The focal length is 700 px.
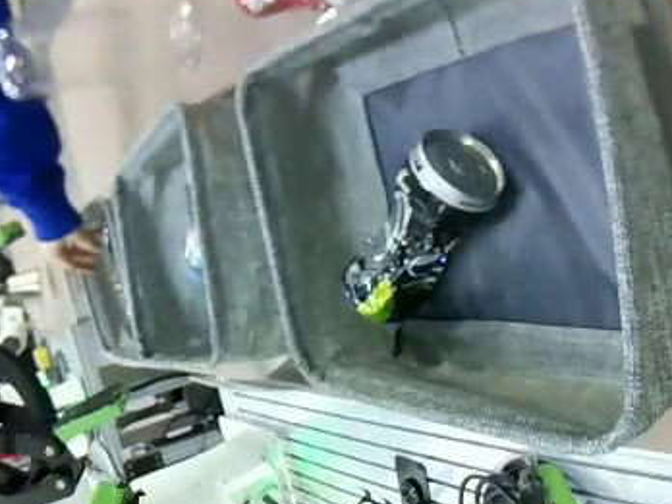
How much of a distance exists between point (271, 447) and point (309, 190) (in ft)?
2.33

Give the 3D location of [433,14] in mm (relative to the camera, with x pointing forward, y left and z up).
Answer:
(379, -55, 134)

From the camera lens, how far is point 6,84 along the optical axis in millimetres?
623

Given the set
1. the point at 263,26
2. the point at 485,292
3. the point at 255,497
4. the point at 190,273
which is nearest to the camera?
the point at 485,292

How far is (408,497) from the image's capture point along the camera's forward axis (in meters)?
0.80

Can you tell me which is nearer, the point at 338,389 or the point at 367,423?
the point at 338,389

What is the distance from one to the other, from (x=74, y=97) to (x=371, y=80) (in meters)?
0.84

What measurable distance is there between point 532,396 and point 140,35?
2.222 ft

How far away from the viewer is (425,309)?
1.583 ft

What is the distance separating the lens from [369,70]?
18.18 inches

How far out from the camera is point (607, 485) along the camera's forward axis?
21.73 inches

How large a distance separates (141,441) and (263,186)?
7.624ft

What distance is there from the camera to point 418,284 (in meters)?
0.45

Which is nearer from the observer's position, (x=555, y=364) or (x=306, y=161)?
(x=555, y=364)

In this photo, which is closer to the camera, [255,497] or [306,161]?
[306,161]

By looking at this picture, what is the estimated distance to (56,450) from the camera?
1.048ft

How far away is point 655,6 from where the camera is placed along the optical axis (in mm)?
284

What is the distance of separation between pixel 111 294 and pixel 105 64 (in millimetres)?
367

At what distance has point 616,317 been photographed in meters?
0.35

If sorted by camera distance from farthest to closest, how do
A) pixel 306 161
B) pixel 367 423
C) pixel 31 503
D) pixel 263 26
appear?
pixel 367 423 > pixel 263 26 > pixel 306 161 > pixel 31 503

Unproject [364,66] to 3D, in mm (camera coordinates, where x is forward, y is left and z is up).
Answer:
(464, -19, 125)

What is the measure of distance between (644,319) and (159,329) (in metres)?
0.62

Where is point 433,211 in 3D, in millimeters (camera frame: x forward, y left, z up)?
(391, -54, 23)
